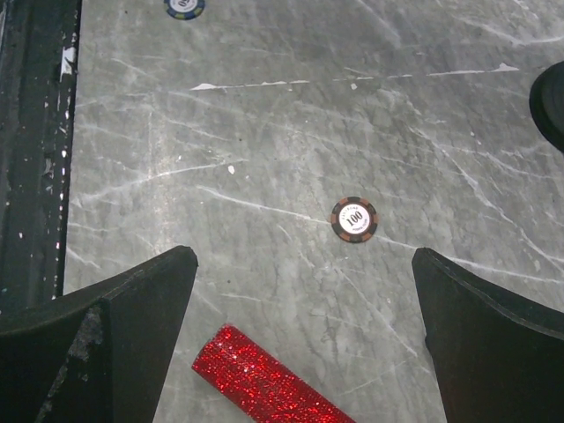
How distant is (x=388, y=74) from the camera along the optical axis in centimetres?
36.7

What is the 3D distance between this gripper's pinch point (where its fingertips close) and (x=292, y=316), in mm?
163

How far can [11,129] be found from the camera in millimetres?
345

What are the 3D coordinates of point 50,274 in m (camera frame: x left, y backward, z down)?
(0.178, -0.309, 0.049)

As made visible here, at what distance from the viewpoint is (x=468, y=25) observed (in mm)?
387

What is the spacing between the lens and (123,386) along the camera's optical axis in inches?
4.00

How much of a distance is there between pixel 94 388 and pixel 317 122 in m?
0.298

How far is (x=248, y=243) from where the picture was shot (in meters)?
0.317

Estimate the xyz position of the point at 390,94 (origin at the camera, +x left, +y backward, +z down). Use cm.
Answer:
(-10.5, -36.0, -11.3)

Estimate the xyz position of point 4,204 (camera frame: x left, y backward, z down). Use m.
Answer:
(0.222, -0.325, -0.005)

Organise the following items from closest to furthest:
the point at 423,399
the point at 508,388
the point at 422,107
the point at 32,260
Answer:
the point at 508,388 < the point at 423,399 < the point at 32,260 < the point at 422,107

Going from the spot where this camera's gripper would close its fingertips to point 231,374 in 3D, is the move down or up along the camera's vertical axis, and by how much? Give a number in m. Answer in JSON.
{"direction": "down", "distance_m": 0.089}

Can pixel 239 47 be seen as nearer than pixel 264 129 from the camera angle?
No

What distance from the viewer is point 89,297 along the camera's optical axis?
9.7 cm

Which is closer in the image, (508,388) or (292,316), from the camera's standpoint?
(508,388)

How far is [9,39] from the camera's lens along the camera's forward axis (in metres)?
0.373

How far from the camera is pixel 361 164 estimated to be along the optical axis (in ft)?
1.111

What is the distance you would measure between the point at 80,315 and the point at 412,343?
0.266 metres

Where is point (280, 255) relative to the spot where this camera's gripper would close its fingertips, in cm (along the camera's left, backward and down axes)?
(0.8, -16.5, 1.8)

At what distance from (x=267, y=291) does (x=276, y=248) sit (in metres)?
0.035

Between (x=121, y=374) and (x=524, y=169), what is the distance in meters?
0.366

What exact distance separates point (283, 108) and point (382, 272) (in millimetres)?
173

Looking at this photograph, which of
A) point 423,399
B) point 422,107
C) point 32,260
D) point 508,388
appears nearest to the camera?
point 508,388

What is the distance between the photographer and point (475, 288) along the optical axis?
0.314 feet

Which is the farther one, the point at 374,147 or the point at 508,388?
the point at 374,147

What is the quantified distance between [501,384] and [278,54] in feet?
1.170

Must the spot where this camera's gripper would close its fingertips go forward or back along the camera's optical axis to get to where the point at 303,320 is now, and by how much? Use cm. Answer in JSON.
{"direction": "forward", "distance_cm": 14.9}
